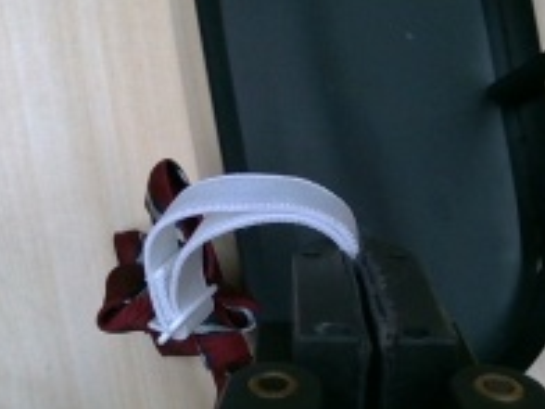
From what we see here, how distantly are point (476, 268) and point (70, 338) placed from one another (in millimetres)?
205

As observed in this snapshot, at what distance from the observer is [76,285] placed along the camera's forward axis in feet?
0.958

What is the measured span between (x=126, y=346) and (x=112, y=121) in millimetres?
110

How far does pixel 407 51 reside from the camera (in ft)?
1.015

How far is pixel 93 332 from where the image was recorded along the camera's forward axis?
291 mm

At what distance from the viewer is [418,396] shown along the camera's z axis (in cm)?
7.4

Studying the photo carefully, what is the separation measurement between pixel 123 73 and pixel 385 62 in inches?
5.11

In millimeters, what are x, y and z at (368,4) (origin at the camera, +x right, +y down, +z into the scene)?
(49, -100, 309)

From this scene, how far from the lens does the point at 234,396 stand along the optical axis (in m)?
0.066

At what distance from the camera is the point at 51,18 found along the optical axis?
11.81 inches

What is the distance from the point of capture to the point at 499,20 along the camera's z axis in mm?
311

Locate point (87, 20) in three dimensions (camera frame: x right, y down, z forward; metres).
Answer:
(-0.089, -0.089, 0.301)

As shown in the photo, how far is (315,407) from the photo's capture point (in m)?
0.064

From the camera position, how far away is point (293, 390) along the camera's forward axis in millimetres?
67

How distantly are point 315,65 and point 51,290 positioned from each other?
0.169 metres

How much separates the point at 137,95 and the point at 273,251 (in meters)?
0.101

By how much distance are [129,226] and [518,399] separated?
0.251 m

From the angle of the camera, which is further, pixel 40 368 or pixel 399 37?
pixel 399 37

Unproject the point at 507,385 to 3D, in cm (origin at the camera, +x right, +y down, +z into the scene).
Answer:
(2.7, 2.1, 6.9)
